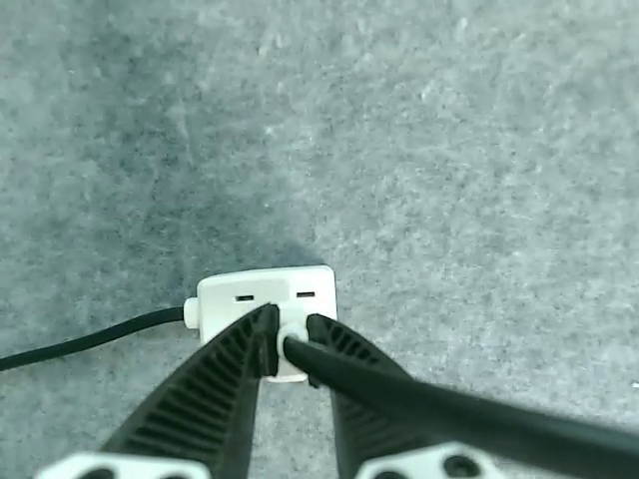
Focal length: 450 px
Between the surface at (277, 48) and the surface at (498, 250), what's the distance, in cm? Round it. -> From the surface at (277, 48) to the surface at (498, 250) it is 12 cm.
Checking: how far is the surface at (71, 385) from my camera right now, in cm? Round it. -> The range from the camera to the surface at (71, 385) is 18 cm.
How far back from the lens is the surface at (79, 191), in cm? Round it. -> The camera is separated from the surface at (79, 191) by 18 cm.
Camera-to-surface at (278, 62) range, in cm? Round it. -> The depth of the surface at (278, 62) is 18 cm.
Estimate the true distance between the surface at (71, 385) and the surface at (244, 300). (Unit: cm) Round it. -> Taking depth into account, the surface at (71, 385) and the surface at (244, 300) are 9 cm apart.
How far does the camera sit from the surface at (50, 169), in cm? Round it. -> Measured from the camera, the surface at (50, 169) is 18 cm away.
